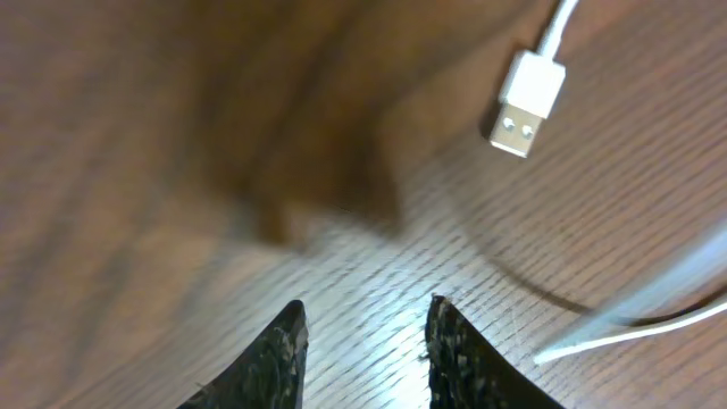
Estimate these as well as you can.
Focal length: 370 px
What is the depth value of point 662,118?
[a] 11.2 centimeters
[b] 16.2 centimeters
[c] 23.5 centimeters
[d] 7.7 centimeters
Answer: a
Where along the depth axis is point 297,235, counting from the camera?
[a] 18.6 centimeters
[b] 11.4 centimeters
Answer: b
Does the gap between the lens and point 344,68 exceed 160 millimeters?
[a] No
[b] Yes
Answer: a
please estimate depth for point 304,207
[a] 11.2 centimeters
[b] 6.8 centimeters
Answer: a
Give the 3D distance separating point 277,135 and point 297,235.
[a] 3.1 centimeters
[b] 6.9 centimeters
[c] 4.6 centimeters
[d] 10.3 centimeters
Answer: a
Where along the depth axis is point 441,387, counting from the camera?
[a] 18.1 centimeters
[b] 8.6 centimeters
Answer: b
